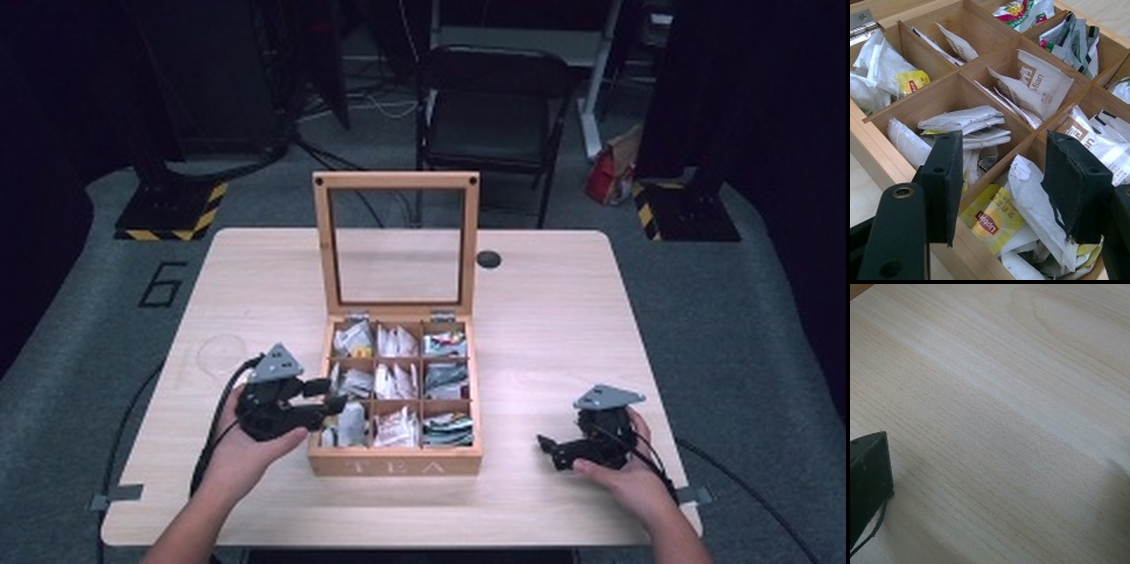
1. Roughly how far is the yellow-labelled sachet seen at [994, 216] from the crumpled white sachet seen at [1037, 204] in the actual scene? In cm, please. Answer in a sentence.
The actual distance between the yellow-labelled sachet seen at [994, 216] and the crumpled white sachet seen at [1037, 204] is close to 2.5 centimeters.
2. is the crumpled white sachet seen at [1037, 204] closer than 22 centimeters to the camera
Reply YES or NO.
YES
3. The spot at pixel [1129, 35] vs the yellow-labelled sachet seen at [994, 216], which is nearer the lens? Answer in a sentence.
Of the spot at pixel [1129, 35] and the yellow-labelled sachet seen at [994, 216], the lower depth value goes to the yellow-labelled sachet seen at [994, 216].
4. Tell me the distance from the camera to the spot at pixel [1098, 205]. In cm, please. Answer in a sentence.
From where the picture was taken, the spot at pixel [1098, 205] is about 7.7 centimeters away.
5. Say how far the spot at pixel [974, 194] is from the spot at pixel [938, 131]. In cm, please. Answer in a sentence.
In the real scene, the spot at pixel [974, 194] and the spot at pixel [938, 131] are separated by 4.8 centimeters, point to point.
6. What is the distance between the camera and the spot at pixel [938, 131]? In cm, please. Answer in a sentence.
The z-distance from the camera to the spot at pixel [938, 131] is 15.7 centimeters.
